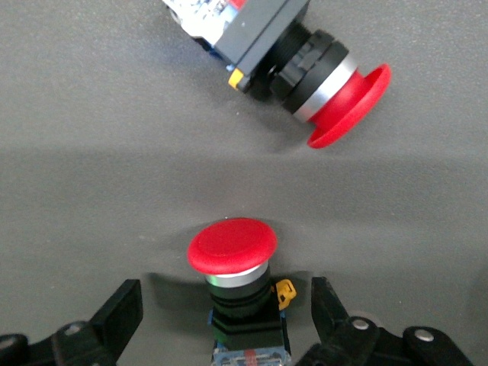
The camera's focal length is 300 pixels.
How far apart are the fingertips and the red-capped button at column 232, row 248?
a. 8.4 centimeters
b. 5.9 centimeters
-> b
